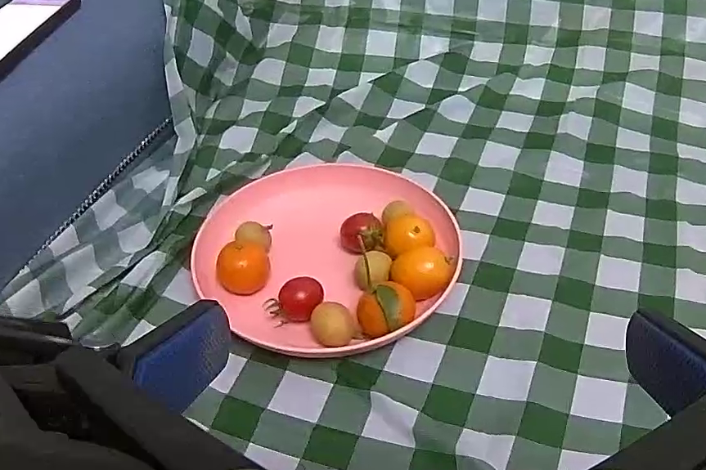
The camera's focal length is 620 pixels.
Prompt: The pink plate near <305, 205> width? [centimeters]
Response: 19.8 cm or so.

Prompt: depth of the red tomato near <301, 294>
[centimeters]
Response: About 40.0 cm from the camera.

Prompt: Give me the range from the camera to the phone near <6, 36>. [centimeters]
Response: It's about 41.7 cm away.

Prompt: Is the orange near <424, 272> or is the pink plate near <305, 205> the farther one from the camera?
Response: Looks like the pink plate.

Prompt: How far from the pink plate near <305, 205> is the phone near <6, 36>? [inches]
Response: roughly 11.9 in

